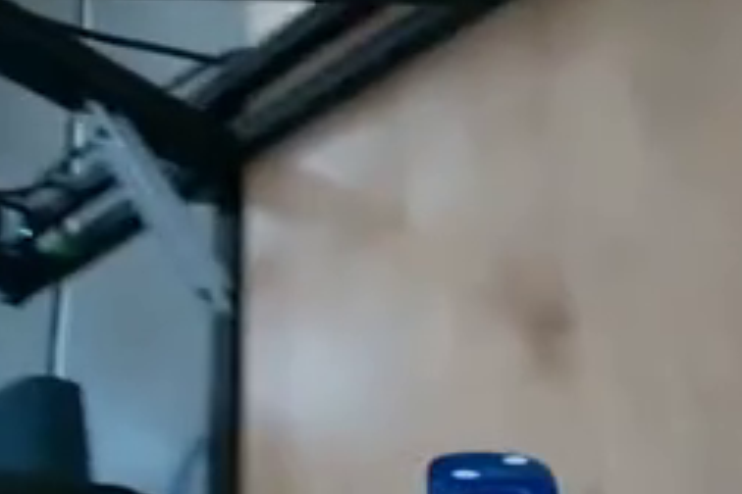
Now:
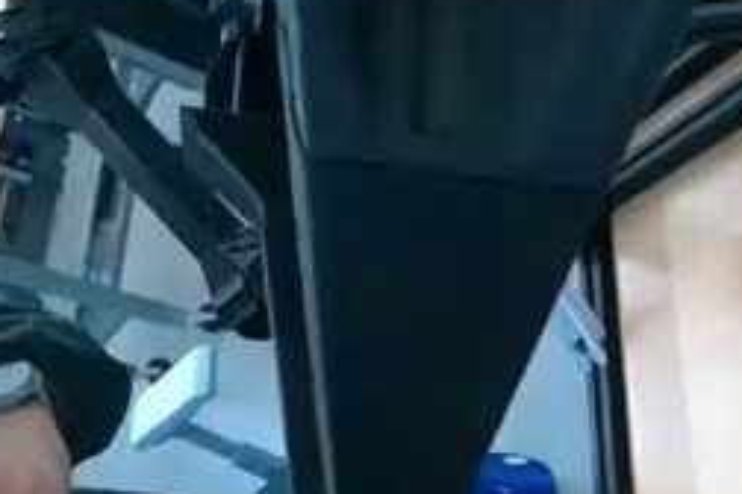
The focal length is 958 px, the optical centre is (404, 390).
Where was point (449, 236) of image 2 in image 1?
moved
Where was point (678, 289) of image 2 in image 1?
[295, 242]
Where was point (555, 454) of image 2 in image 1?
[174, 401]
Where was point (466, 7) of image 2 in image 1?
moved
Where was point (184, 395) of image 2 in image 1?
out of view
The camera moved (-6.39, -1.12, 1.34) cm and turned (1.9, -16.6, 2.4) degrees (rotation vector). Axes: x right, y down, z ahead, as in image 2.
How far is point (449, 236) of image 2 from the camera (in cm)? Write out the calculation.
Match in image 1: it moved, so can't triangulate
Depth ≈ 6.8 cm
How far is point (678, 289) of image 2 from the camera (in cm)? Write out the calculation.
Match in image 1: (295, 242)
Lens distortion: small
With the camera's turn undone = (295, 242) rotated by (-1.9, 16.6, -2.4) degrees = (569, 272)
Shift in x = 569 - 678 = -109 px
Pixels from centre = 569 - 404 = 165 px
Depth = (focal length * move right - pixels from centre * move ahead) / shift = (958 * (-6.39) - 165 * 1.34) / (-109) = (-6121.62 - 221.1) / (-109) = -6342.72 / (-109) = 58.2 cm
